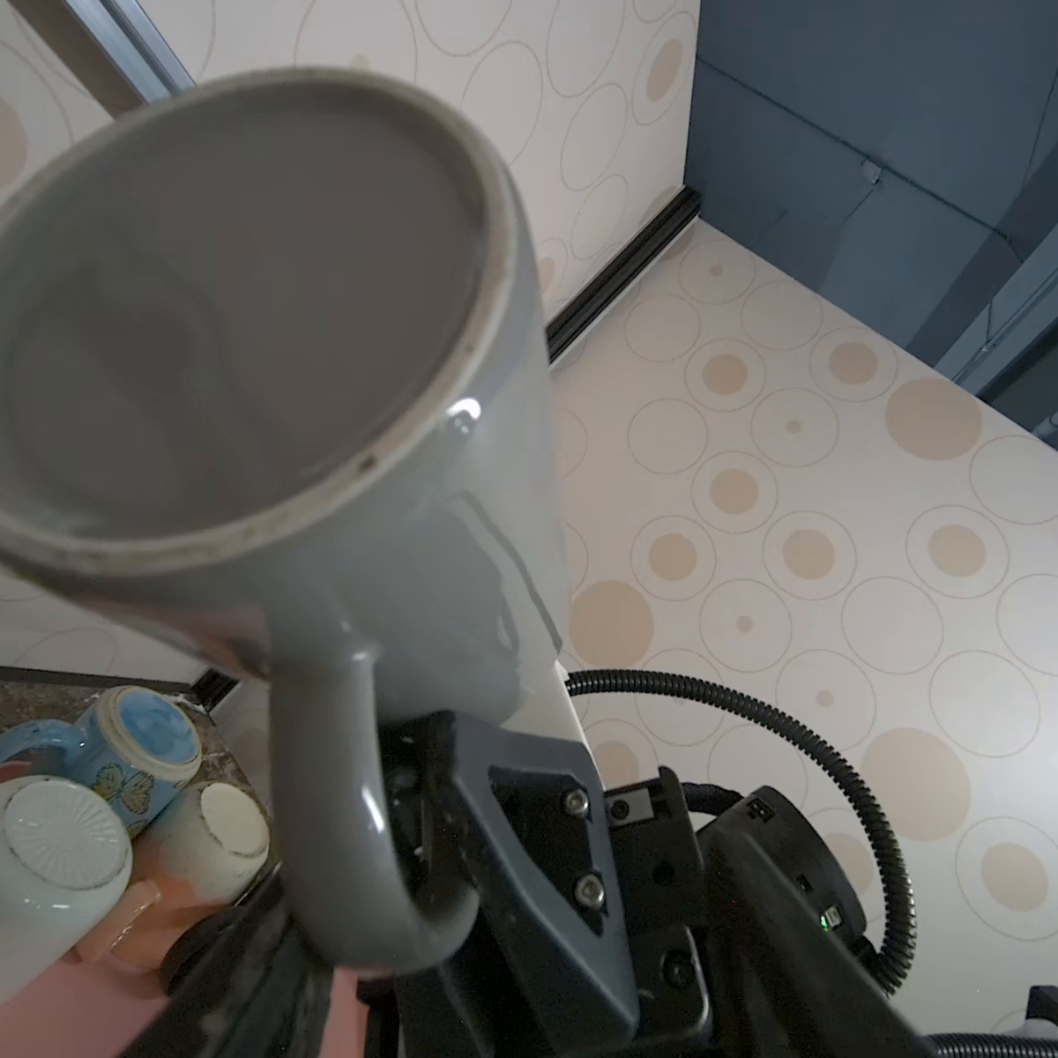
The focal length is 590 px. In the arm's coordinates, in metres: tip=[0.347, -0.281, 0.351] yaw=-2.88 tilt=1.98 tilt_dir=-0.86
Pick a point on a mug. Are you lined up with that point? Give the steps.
Mug: at (18, 883)
Going straight down, the gripper lands at: (445, 950)
Error right in the picture ≈ -0.116 m
Error up in the picture ≈ 0.230 m
Picture right, in the arm's axes = (cos(yaw), sin(yaw)) = (cos(-2.88), sin(-2.88)) = (-0.966, -0.259)
Picture up, in the arm's axes = (-sin(yaw), cos(yaw)) = (0.259, -0.966)
Move = error right × picture right + error up × picture up = -0.116 × (-0.966, -0.259) + 0.230 × (0.259, -0.966) = (0.172, -0.192) m
Target = tip + move = (0.347, -0.281) + (0.172, -0.192) = (0.519, -0.473) m
Length of the move = √(0.172² + (-0.192)²) = 0.258 m
Lined up (within 0.02 m)? 0.258 ≥ 0.02, so no
